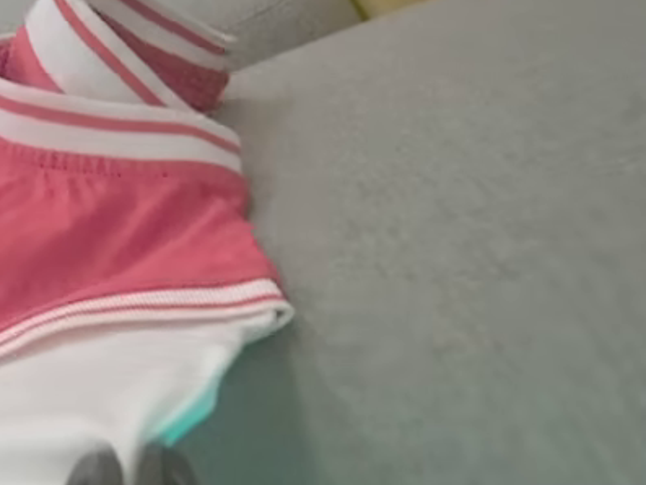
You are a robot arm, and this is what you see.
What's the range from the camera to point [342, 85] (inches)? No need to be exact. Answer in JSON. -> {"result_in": 12}
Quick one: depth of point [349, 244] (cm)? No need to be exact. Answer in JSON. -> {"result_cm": 22}
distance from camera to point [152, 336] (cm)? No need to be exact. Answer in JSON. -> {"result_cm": 17}
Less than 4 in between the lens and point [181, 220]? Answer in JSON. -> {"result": false}
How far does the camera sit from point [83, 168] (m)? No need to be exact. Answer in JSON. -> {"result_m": 0.23}
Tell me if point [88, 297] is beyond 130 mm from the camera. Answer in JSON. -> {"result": true}
